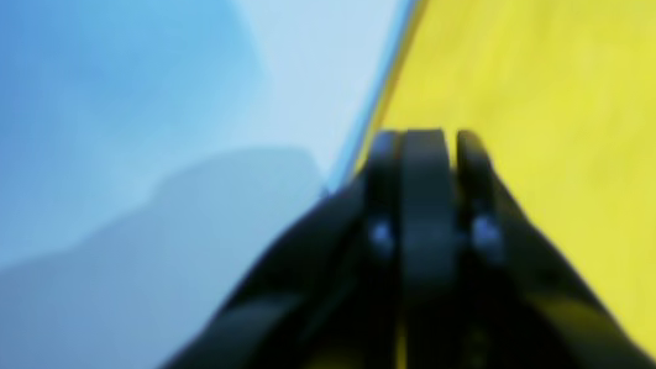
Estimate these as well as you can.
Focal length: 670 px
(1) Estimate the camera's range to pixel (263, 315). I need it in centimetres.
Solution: Approx. 7.9 cm
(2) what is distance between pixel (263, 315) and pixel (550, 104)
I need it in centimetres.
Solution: Approx. 10.8 cm
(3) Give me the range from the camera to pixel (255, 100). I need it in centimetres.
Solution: Approx. 15.7 cm
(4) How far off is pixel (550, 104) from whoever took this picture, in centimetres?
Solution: Approx. 16.0 cm
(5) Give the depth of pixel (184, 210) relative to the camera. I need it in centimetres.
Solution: Approx. 15.7 cm
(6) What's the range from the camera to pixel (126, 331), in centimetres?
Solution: Approx. 15.7 cm
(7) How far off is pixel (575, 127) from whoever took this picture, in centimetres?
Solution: Approx. 16.1 cm
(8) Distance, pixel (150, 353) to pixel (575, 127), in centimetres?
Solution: Approx. 11.4 cm
